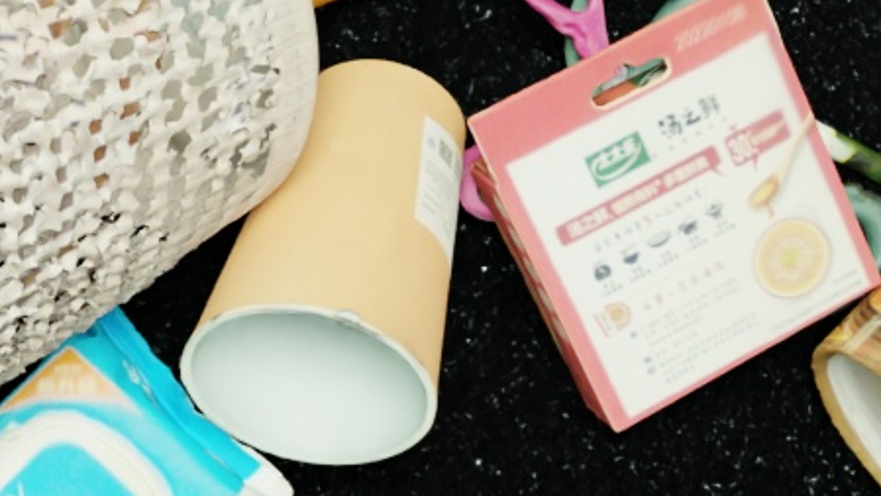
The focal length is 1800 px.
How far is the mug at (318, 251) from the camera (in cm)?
59.0
